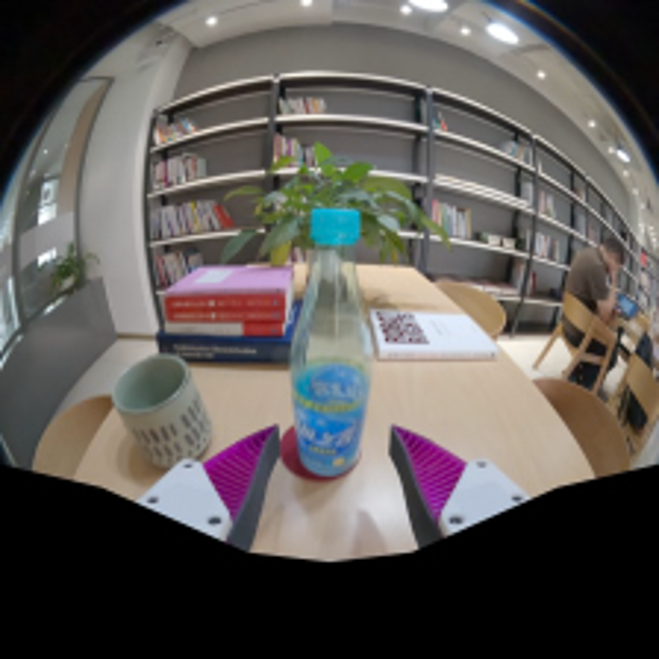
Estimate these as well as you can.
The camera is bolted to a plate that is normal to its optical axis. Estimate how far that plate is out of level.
about 62°
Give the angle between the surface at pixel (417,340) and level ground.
about 1°
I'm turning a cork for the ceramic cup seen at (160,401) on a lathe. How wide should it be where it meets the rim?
about 8.8 centimeters
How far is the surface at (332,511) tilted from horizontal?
about 0°
